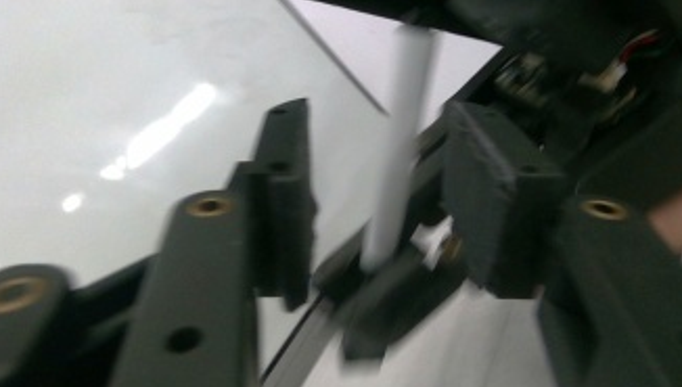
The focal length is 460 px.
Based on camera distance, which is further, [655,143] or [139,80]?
[139,80]

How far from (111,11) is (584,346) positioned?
233 mm

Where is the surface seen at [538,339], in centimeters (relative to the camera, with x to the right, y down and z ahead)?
(10.6, 7.9, 24.3)

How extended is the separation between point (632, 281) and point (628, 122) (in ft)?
0.259

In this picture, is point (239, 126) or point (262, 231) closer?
point (262, 231)

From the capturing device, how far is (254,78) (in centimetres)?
24.5

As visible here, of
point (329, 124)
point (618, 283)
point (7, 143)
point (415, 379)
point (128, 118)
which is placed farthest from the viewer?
point (329, 124)

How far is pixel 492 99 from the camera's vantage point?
0.512 ft

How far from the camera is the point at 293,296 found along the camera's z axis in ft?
0.306

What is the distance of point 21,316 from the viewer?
57 millimetres

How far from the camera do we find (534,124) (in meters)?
0.137

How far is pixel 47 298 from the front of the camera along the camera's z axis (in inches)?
2.35

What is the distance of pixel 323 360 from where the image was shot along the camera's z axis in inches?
9.49

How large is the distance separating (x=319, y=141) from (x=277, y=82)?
0.040 m

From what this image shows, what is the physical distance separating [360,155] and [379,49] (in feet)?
0.670

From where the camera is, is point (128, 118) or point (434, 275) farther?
point (128, 118)

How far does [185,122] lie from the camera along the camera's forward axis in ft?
0.716

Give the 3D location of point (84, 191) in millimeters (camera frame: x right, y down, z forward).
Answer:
(-105, -1, 188)

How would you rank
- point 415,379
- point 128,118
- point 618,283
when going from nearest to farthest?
point 618,283
point 128,118
point 415,379

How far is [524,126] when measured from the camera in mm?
141

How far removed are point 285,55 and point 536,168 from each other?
206 millimetres

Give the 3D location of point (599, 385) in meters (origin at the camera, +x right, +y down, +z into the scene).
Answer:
(0.035, 0.026, 0.061)

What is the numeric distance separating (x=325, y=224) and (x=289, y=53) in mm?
102
